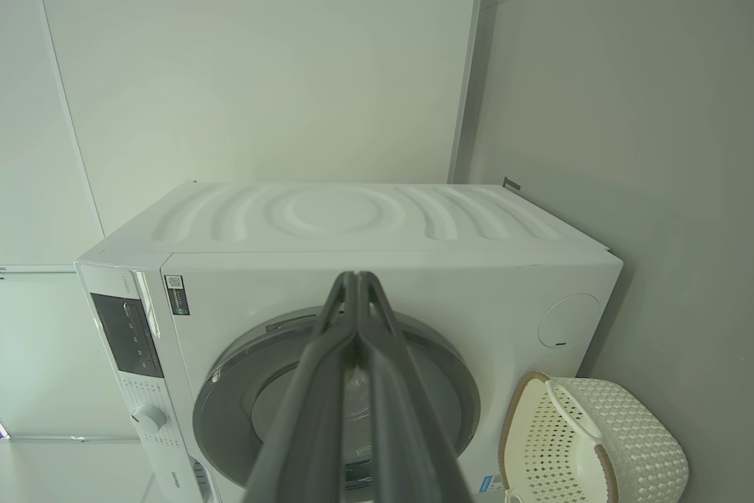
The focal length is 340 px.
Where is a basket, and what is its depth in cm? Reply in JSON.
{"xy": [613, 444], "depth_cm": 42.8}
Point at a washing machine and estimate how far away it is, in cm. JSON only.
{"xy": [209, 276], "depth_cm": 45.3}
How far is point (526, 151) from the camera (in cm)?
81.9
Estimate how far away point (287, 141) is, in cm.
103.3
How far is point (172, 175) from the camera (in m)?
1.06
